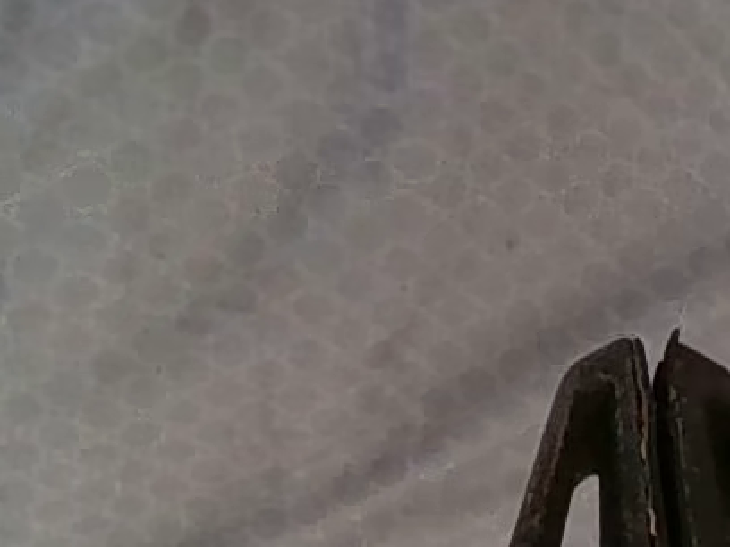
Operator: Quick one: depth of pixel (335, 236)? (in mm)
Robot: 201 millimeters
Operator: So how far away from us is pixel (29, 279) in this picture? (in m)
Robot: 0.195 meters
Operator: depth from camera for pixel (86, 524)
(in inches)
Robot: 8.5 inches
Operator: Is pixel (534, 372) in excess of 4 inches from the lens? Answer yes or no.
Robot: yes
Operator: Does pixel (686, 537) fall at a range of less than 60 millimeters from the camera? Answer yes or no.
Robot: no
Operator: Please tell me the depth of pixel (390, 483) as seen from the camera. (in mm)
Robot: 218 millimeters
